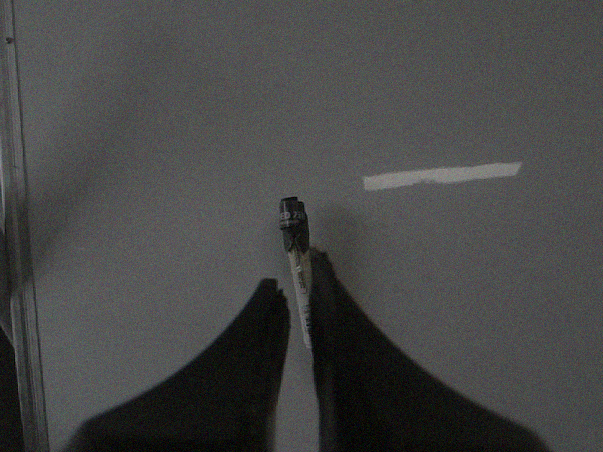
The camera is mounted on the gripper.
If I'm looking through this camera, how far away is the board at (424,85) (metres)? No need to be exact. 0.37
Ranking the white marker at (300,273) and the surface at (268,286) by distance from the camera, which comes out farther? white marker at (300,273)
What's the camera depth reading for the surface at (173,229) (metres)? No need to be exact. 0.39
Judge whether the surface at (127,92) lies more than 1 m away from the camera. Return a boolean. false
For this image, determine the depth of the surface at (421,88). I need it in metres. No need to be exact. 0.37
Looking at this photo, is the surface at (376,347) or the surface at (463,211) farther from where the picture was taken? surface at (463,211)
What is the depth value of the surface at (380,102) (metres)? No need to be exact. 0.38
